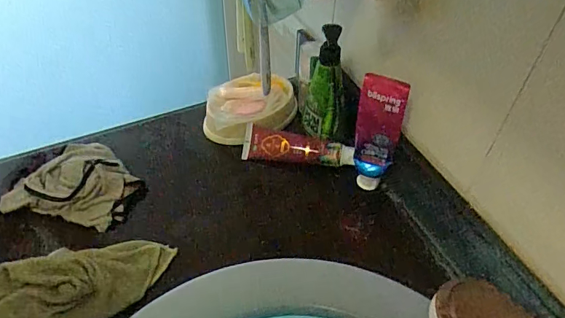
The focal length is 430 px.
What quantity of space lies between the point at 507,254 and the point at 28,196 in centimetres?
56.1

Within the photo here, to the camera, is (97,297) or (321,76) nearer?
(97,297)

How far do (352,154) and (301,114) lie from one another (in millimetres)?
94

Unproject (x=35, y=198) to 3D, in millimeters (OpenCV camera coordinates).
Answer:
(-312, 50, 545)

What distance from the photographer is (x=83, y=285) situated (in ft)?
1.489

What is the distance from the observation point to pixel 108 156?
603 millimetres

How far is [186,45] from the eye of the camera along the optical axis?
25.94 inches

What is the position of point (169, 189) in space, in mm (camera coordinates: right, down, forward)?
(-156, 42, 594)

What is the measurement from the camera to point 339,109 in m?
0.581

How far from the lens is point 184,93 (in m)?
0.797

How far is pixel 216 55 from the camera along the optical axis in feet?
2.260

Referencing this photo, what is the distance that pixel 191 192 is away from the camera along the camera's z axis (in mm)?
595

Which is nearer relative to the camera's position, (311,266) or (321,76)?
(311,266)

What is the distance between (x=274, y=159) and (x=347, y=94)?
135 mm

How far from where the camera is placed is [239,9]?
55.1cm

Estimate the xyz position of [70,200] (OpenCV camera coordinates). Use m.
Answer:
(-0.264, 0.051, 0.540)

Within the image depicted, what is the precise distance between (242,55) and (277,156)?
182 millimetres

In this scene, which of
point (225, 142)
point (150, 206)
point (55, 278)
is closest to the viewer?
point (55, 278)

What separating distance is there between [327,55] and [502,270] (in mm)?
313

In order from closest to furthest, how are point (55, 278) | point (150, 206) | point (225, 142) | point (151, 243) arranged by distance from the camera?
point (55, 278) → point (151, 243) → point (150, 206) → point (225, 142)

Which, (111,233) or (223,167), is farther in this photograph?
(223,167)

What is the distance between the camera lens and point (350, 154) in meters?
0.588

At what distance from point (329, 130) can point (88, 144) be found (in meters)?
0.348
